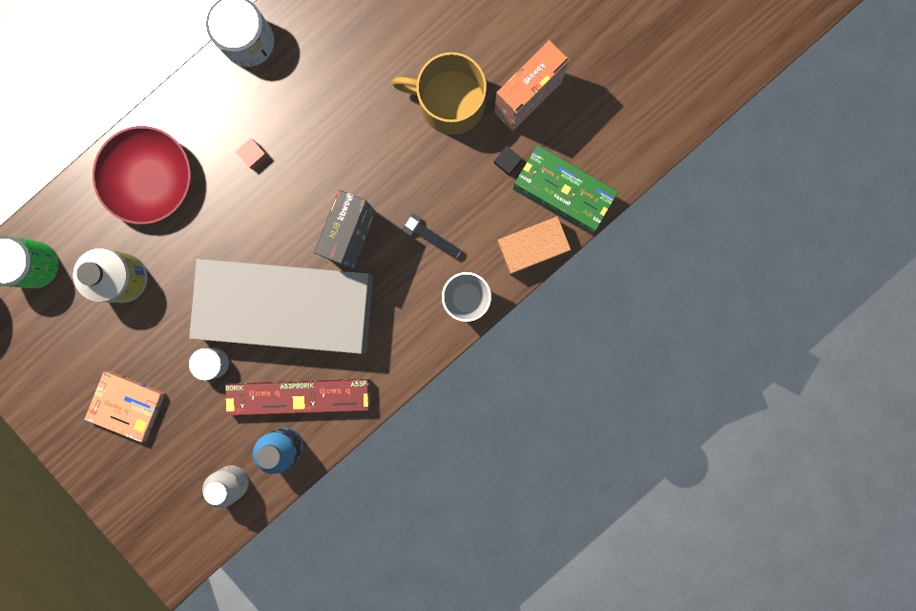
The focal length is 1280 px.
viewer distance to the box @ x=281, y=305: 5.6 ft.
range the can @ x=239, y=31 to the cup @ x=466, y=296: 1.5 ft.
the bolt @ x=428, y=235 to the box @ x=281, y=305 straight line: 0.7 ft.
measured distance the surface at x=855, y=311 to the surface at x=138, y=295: 4.9 ft.
